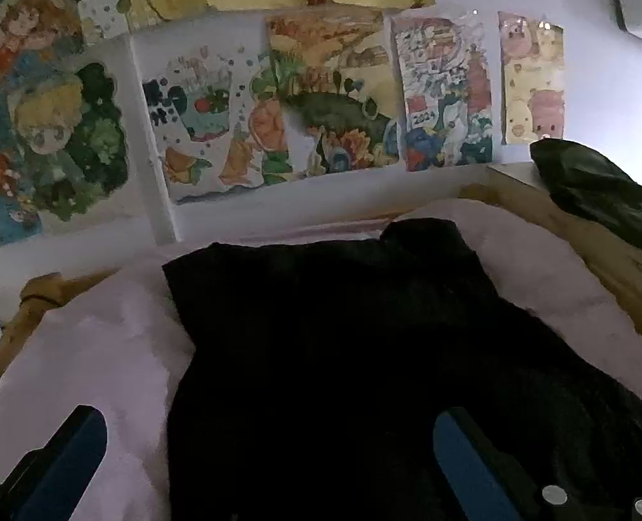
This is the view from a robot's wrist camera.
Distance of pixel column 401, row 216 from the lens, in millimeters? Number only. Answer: 839
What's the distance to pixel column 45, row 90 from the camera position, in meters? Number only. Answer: 0.587
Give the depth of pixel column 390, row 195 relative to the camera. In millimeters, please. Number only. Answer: 902
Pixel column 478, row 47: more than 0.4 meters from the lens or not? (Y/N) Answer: Y
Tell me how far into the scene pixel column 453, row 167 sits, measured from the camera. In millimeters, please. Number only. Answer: 910
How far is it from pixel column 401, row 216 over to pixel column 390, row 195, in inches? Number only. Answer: 3.4
